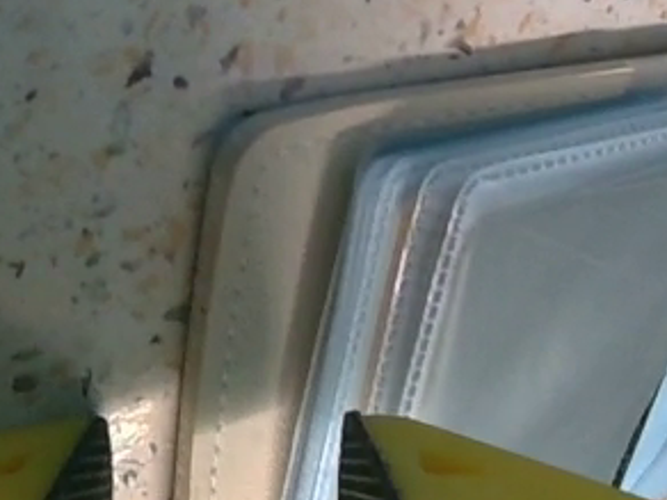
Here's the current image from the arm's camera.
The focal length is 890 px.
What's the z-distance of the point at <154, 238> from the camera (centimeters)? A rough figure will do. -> 8
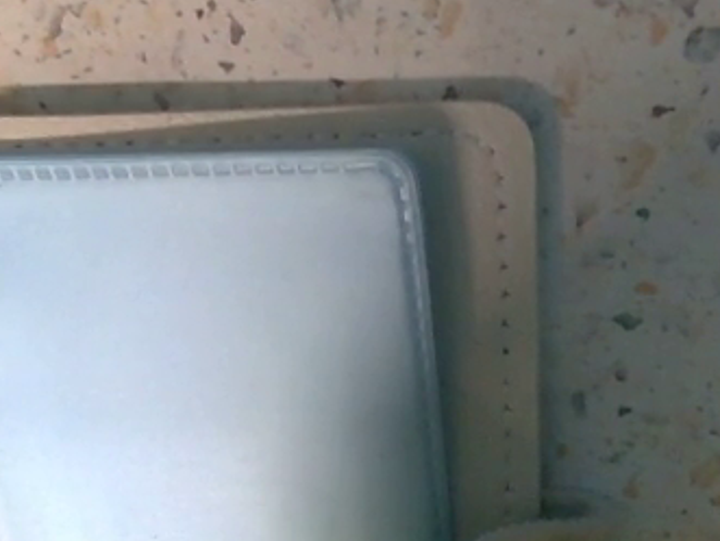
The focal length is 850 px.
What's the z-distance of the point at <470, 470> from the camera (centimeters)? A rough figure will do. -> 9
